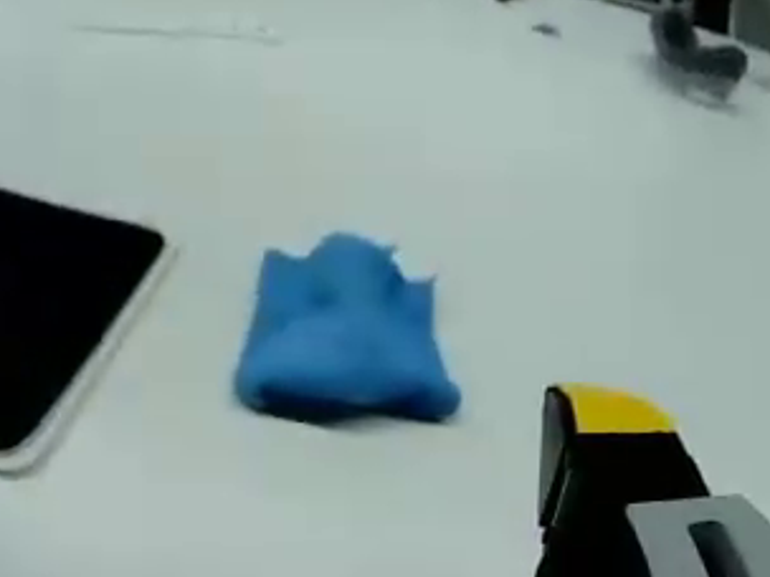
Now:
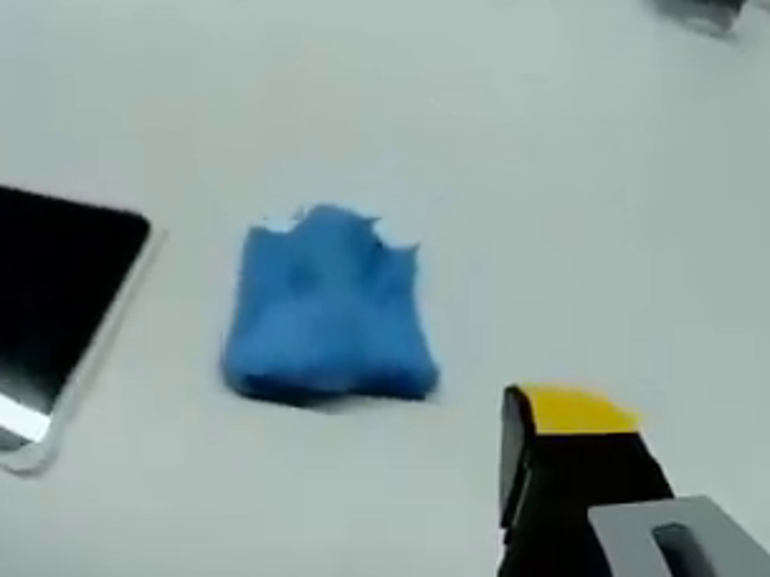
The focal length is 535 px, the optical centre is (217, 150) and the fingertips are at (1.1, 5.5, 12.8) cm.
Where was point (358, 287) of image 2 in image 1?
[380, 307]
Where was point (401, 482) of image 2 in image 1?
[421, 501]
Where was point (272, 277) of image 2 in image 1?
[290, 296]
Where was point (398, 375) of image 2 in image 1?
[419, 394]
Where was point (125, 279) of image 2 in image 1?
[135, 290]
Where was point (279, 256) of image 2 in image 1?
[298, 277]
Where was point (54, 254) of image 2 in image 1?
[60, 260]
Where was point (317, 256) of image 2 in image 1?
[338, 278]
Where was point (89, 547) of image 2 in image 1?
[80, 558]
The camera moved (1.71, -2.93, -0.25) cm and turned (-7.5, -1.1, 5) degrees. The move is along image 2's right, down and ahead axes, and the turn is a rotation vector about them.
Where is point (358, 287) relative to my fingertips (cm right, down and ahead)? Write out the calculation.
Same point in image 1: (380, 307)
Lens distortion: small
Corrected for the turn = (380, 307) rotated by (7.5, 1.1, -5) degrees = (396, 219)
Shift in y = 219 - 287 = -68 px
Pixels from centre = 219 - 150 = 69 px
Depth = (focal length · move down - pixels from centre · move ahead) / shift = (535 · (-2.93) - 69 · (-0.25)) / (-68) = (-1567.55 - (-17.25)) / (-68) = -1550.3 / (-68) = 22.8 cm
Right of the camera ≈ 6.3 cm
Down from the camera ≈ 6.1 cm
From the fingertips = (right, down, depth) - fingertips = (6.3, 6.1, 22.8) - (1.1, 5.5, 12.8) = (5.2, 0.6, 10.0) cm
Would closing now pinch that exact spot? no
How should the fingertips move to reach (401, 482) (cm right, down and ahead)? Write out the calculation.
Same point in image 1: (421, 501)
Lens distortion: large, but it has little effect on this depth
Corrected for the turn = (421, 501) rotated by (7.5, 1.1, -5) degrees = (443, 393)
Shift in y = 393 - 482 = -89 px
Pixels from centre = 393 - 150 = 243 px
Depth = (focal length · move down - pixels from centre · move ahead) / shift = (535 · (-2.93) - 243 · (-0.25)) / (-89) = (-1567.55 - (-60.75)) / (-89) = -1506.8 / (-89) = 16.9 cm
Right of the camera ≈ 7.1 cm
Down from the camera ≈ 12.8 cm
From the fingertips = (right, down, depth) - fingertips = (7.1, 12.8, 16.9) - (1.1, 5.5, 12.8) = (6.0, 7.3, 4.1) cm
Would closing now pinch that exact spot? no
